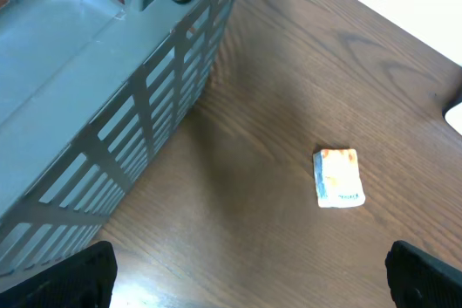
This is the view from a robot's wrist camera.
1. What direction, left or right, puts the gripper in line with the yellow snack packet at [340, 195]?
Right.
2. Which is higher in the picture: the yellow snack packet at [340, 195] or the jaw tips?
The yellow snack packet at [340, 195].
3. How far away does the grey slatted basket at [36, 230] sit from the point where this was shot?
5.6 inches.
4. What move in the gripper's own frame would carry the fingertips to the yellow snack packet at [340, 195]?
Right 4.6 inches, down 5.1 inches, forward 9.2 inches.
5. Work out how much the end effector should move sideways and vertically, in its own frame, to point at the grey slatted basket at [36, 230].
Left 4.2 inches, down 0.9 inches.
